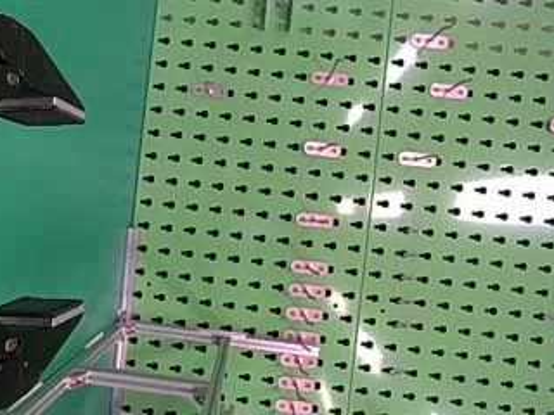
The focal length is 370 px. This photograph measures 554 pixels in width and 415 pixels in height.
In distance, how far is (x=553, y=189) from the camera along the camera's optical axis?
0.826m

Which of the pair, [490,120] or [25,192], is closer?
[25,192]

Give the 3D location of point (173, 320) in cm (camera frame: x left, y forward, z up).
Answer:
(22.1, 77.9, -24.2)

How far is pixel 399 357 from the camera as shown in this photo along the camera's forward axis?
2.650 feet

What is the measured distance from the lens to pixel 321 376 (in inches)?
31.41

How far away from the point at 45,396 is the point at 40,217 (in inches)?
9.37

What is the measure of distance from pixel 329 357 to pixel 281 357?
0.102 metres

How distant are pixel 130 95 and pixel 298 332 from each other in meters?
0.588

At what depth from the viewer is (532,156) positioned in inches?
32.39

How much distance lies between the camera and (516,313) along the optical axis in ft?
2.717

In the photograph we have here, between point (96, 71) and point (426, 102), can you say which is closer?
point (96, 71)

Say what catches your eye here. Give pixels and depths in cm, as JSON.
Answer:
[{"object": "green pegboard", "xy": [265, 197], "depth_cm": 79.2}]

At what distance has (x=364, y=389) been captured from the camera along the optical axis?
0.807 metres

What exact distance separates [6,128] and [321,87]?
1.964 ft

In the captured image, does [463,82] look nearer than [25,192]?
No

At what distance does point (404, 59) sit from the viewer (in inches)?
31.87

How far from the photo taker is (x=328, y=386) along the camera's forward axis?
2.620 ft

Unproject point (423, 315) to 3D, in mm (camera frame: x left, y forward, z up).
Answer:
(-305, 811, -228)
